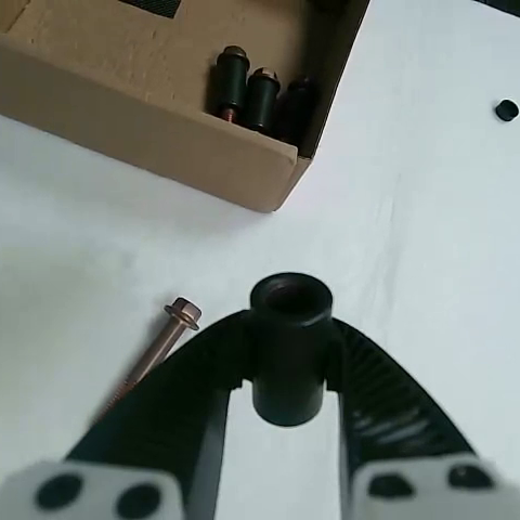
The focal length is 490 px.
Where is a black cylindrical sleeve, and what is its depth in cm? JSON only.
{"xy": [290, 325], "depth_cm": 11.3}
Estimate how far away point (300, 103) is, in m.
0.299
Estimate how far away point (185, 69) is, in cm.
30.5
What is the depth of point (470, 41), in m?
0.387
